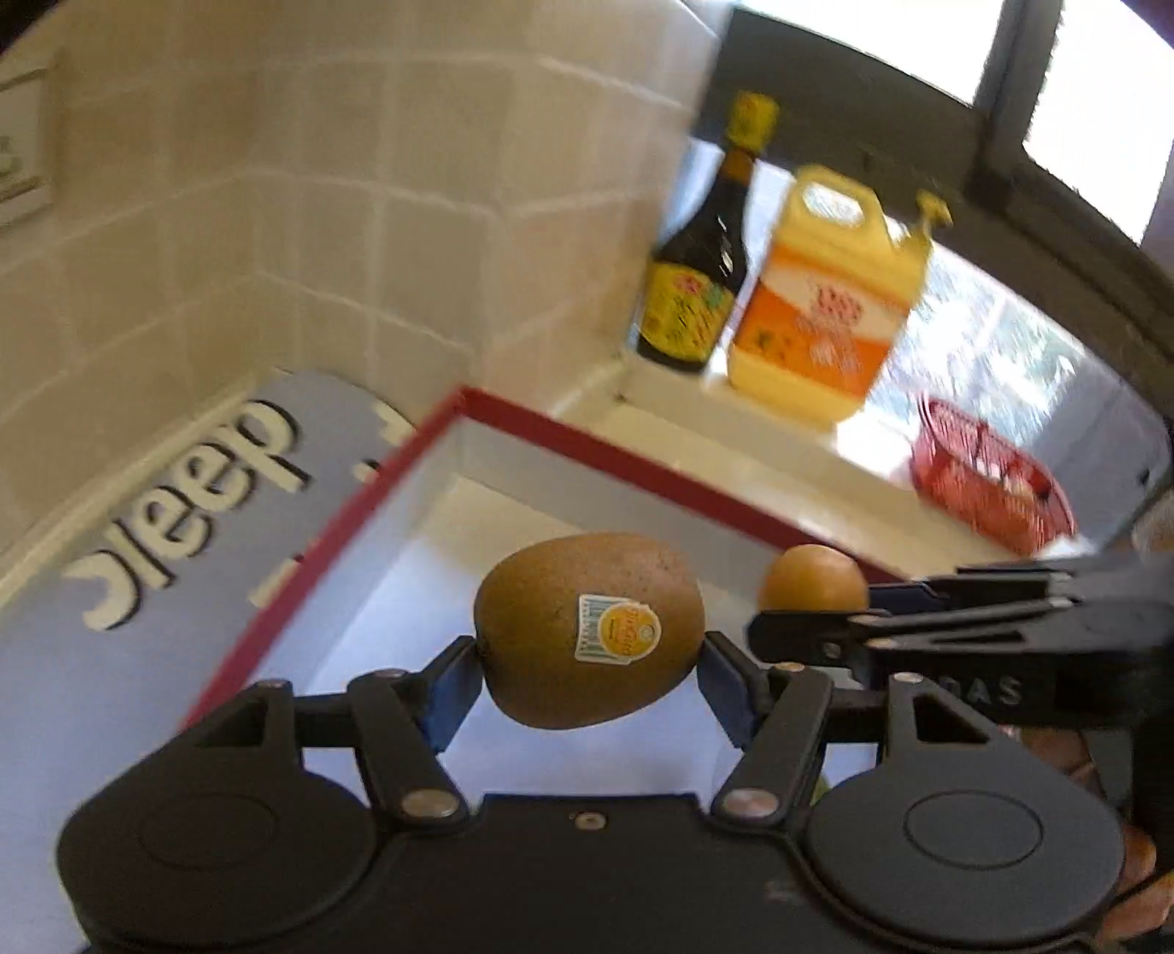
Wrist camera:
Prompt: in the photo, does the round fruit at pixel (811, 580) have to go down or up to get to the yellow-orange jug at pixel (830, 309)? Format: JSON
Response: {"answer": "up"}

Prompt: Which way must the round fruit at pixel (811, 580) move to reach the box lid at pixel (510, 489), left or right? Format: JSON
Response: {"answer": "left"}

Prompt: To bring the round fruit at pixel (811, 580) to the open red-rimmed white box at pixel (588, 448), is the motion to the right or to the left in the image? Format: JSON
Response: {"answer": "left"}

Prompt: Imagine someone sliding the open red-rimmed white box at pixel (588, 448) over to the red basket at pixel (984, 485). Right or left, in the image? Format: JSON
Response: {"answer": "right"}

Prompt: Is the width of the brown kiwi at pixel (588, 632) too great for fingers that open to 40 millimetres? Format: JSON
Response: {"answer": true}

Prompt: Judging by the photo, is the brown kiwi at pixel (588, 632) more to the left or more to the right than the yellow-orange jug at pixel (830, 309)? Format: JSON
Response: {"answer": "left"}

